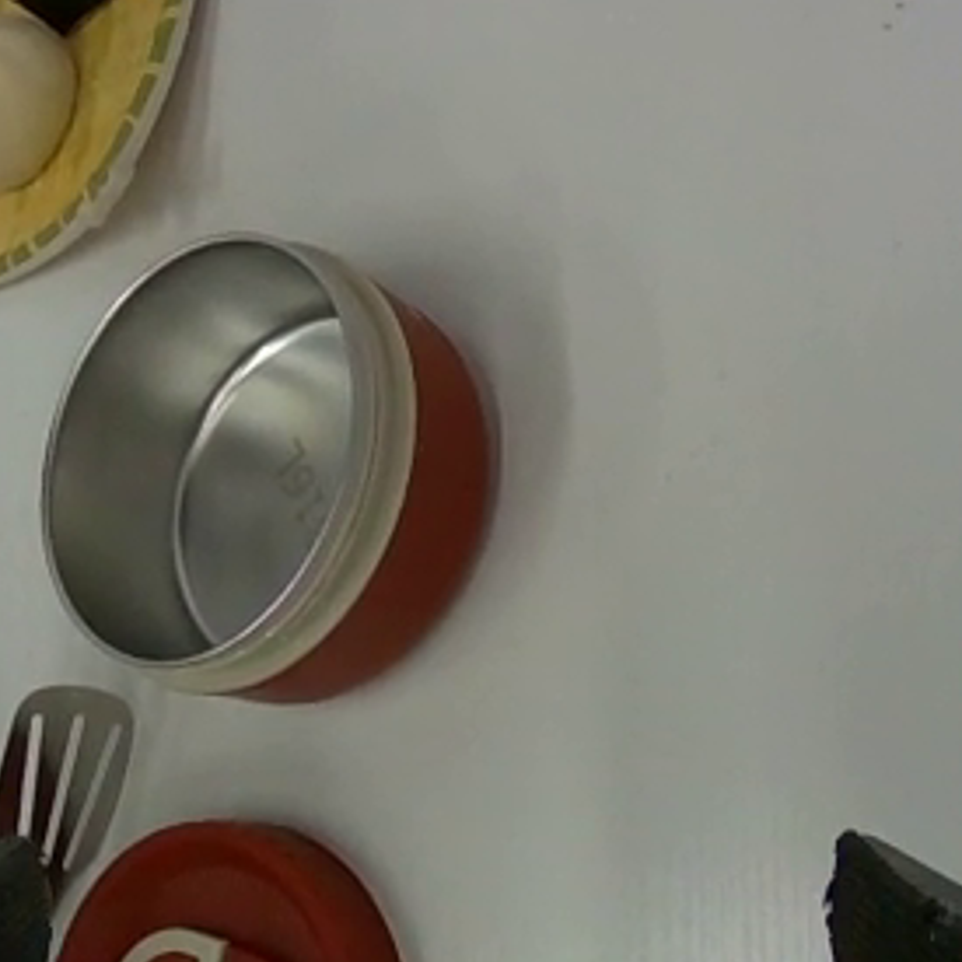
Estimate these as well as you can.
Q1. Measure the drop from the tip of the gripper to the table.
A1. 15.7 centimeters.

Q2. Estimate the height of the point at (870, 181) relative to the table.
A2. 0.0 centimeters.

